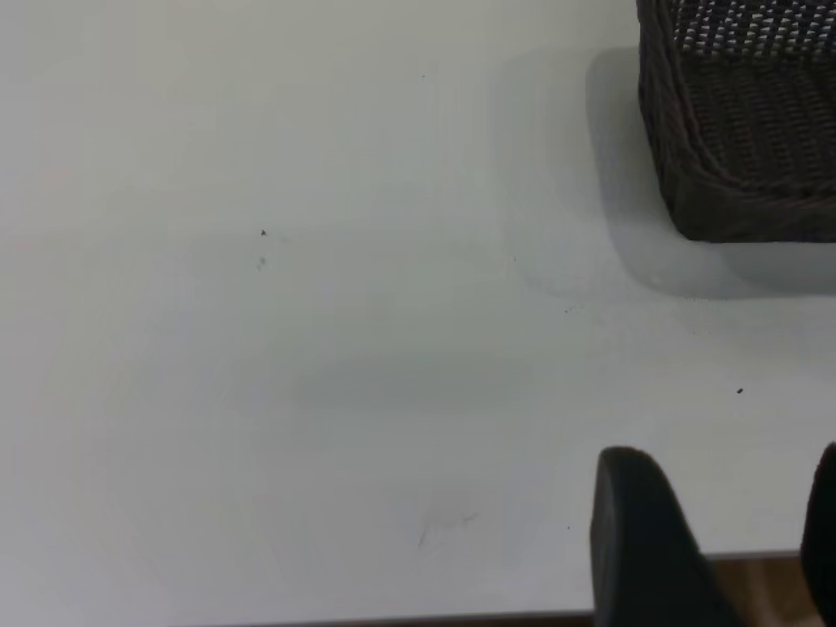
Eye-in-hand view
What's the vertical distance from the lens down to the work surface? Approximately 16.7 in
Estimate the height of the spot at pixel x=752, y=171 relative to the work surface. Approximately 0.7 in
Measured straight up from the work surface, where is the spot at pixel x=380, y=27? Approximately 0.0 in
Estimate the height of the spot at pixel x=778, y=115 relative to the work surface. Approximately 0.6 in
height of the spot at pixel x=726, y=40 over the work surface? Approximately 1.2 in
